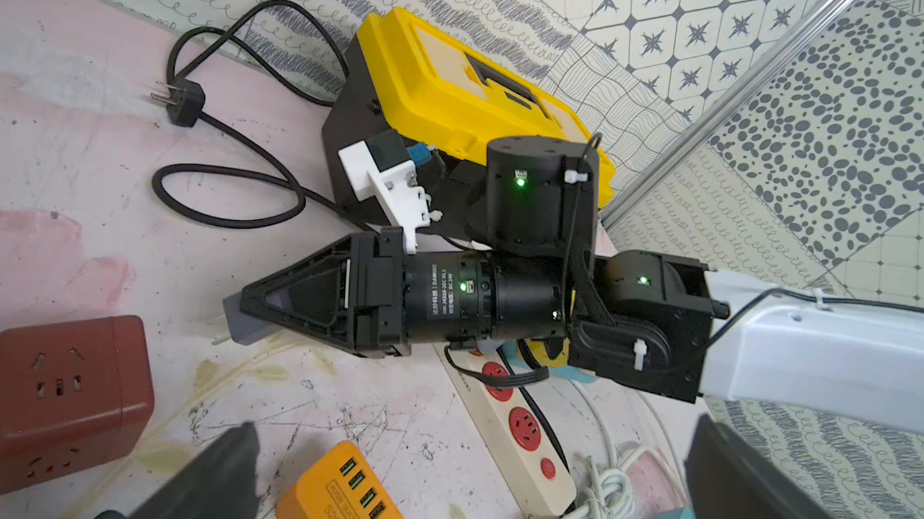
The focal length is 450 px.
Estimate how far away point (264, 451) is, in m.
0.30
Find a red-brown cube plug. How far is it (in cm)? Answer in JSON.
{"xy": [70, 384], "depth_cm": 21.4}
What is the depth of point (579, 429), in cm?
50.8
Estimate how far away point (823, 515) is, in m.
0.07
